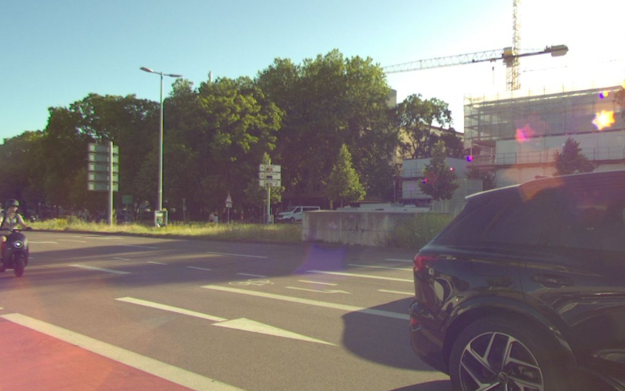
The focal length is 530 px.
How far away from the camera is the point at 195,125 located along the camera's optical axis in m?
64.2

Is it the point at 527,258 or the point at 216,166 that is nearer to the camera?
the point at 527,258

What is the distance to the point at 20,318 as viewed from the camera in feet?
25.4

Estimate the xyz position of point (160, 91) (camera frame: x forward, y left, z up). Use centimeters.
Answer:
(3013, 821, 548)

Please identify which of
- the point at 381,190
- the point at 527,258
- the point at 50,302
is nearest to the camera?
the point at 527,258

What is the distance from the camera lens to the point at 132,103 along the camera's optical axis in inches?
3177

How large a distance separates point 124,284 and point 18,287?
1934mm

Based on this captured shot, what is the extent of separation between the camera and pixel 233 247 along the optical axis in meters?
19.8

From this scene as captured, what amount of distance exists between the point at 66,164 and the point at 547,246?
88894 mm

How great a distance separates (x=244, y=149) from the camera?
62669mm

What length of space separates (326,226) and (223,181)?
4896 cm

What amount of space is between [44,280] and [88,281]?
949 mm

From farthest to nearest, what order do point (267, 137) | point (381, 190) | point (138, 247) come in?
point (381, 190)
point (267, 137)
point (138, 247)

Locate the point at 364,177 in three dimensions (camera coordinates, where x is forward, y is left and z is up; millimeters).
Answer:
(79165, -7855, 2658)

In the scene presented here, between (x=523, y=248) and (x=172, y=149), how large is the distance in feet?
200

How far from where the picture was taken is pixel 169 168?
6561cm

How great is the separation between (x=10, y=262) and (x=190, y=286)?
4.98 m

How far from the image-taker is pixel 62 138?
275 feet

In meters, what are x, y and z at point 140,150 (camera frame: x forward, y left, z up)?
(77.37, 23.78, 6.07)

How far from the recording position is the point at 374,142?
78.9 meters

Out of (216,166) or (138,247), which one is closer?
(138,247)

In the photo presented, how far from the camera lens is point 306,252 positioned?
661 inches

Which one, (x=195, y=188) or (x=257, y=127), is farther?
(x=195, y=188)
